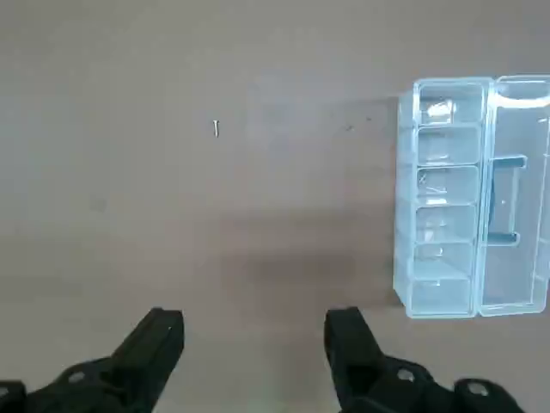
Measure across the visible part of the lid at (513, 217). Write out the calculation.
Actual span ≈ 36.1 cm
Endpoints: (513, 76), (513, 312)
Span in pixels = 312 - 76 = 236 px
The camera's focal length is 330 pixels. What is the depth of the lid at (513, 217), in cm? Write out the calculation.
Depth = focal length * actual span / span in pixels = 330 * 36.1 / 236 = 50.5 cm
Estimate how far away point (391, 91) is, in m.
0.553
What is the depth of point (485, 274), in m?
0.574
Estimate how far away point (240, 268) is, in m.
0.610
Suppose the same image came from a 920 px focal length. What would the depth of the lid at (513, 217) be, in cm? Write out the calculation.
Depth = focal length * actual span / span in pixels = 920 * 36.1 / 236 = 140.7 cm
